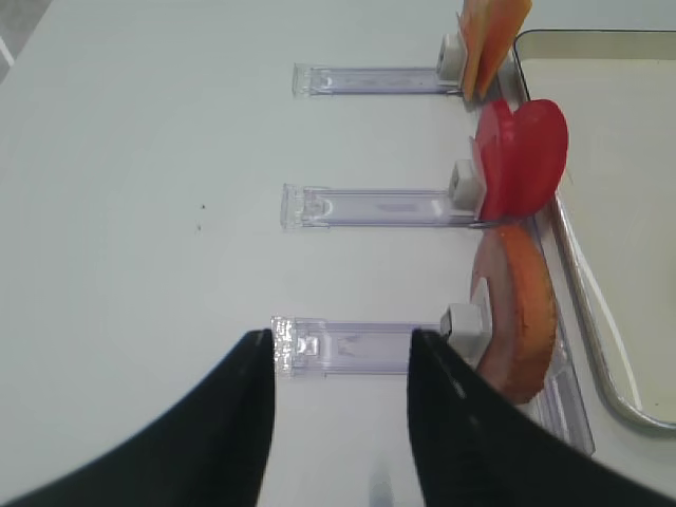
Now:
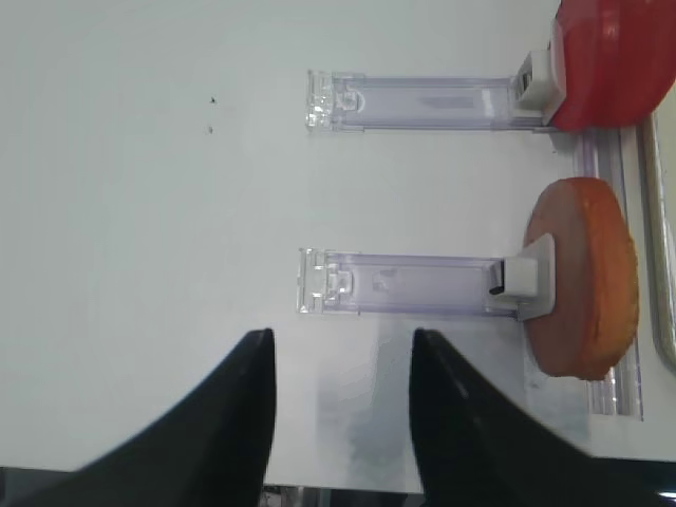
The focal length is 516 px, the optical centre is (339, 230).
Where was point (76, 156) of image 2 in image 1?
[77, 247]
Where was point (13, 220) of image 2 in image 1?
[7, 298]
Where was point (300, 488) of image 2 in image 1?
out of view
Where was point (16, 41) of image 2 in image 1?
[40, 163]
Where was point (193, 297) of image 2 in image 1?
[169, 363]
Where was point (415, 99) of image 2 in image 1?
[371, 205]
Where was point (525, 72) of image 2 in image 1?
[455, 179]
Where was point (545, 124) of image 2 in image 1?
[476, 219]
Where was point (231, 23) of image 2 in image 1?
[223, 153]
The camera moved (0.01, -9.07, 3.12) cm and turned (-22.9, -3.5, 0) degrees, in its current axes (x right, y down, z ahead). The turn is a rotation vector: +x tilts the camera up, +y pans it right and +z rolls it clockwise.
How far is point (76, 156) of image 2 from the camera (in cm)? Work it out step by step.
Same point in image 1: (77, 247)
Lens distortion: small
With the camera's turn undone = (77, 247) rotated by (22.9, 3.5, 0) degrees = (99, 34)
Parallax in y = 34 - 156 = -122 px
Pixels from centre = 34 - 230 = -196 px
Depth = (focal length * move down - pixels from centre * move ahead) / parallax = (516 * (-9.07) - (-196) * 3.12) / (-122) = (-4680.12 - (-611.52)) / (-122) = -4068.6 / (-122) = 33.3 cm
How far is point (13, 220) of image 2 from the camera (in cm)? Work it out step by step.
Same point in image 1: (7, 298)
Lens distortion: small
With the camera's turn undone = (7, 298) rotated by (22.9, 3.5, 0) degrees = (42, 89)
Parallax in y = 89 - 220 = -131 px
Pixels from centre = 89 - 230 = -141 px
Depth = (focal length * move down - pixels from centre * move ahead) / parallax = (516 * (-9.07) - (-141) * 3.12) / (-131) = (-4680.12 - (-439.92)) / (-131) = -4240.2 / (-131) = 32.4 cm
